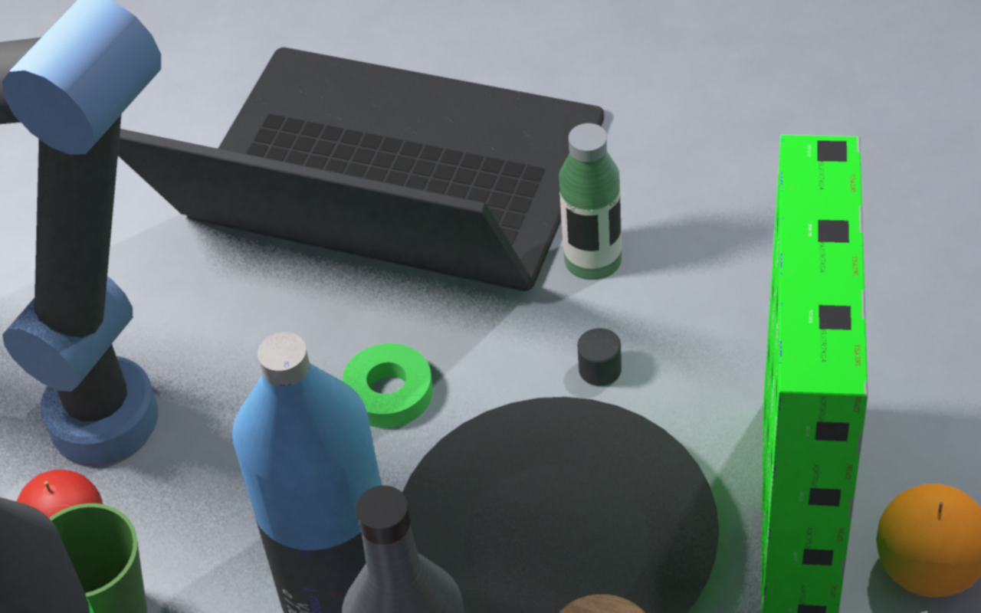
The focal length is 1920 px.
Tell me how far into the scene the spot at pixel x=854, y=100 sits, measured from the camera. (in m) Tell me briefly.
=> Roughly 1.72 m from the viewpoint.
Please verify whether the lens is less than 4 m from the plate at x=564, y=509. (yes/no)
=> Yes.
In this photo, does the bottle at x=590, y=205 lie less than 0.69 m from the point the shot was taken from? (yes/no)
=> No.
Find the distance between the cup at x=103, y=556 and the camera. (in m) Tell me briefly.
=> I'd say 1.42 m.
Compute the depth of the spot at pixel x=527, y=240 in camera coordinates. (in m) Tell me briefly.
=> Approximately 1.62 m.
